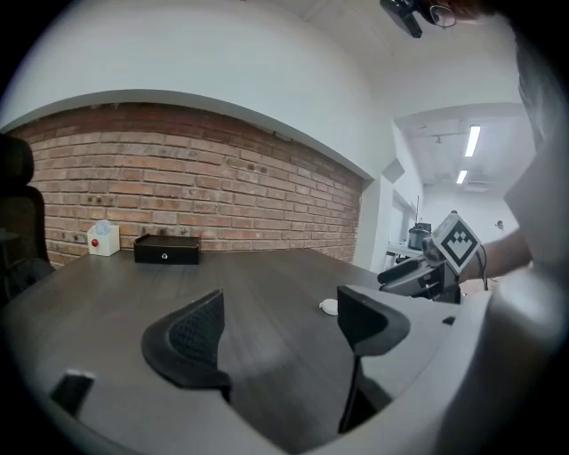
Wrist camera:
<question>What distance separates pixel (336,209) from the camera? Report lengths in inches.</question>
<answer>41.9</answer>
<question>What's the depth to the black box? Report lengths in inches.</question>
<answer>14.9</answer>
